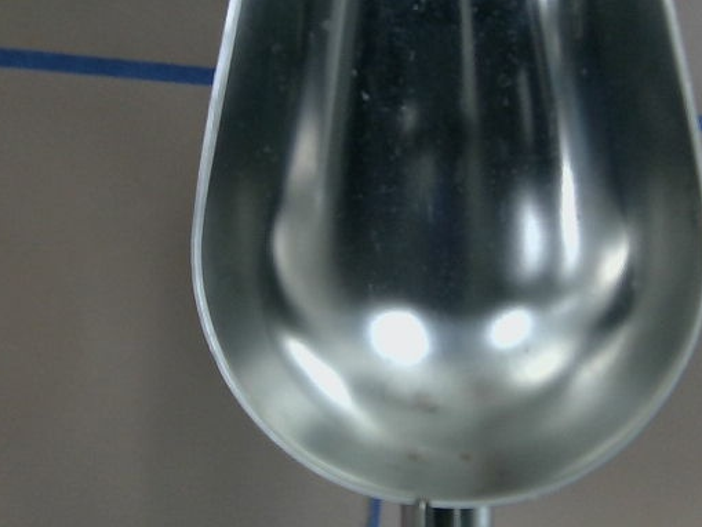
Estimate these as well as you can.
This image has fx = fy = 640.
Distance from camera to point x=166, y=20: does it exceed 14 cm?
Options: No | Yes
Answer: Yes
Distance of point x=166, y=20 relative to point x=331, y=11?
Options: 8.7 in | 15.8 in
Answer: 8.7 in
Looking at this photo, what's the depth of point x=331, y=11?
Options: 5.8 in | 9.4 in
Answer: 5.8 in
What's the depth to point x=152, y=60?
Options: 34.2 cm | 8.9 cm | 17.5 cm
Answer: 34.2 cm
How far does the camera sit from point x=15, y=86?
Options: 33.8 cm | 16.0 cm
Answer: 33.8 cm
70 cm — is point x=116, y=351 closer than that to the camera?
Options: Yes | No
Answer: Yes
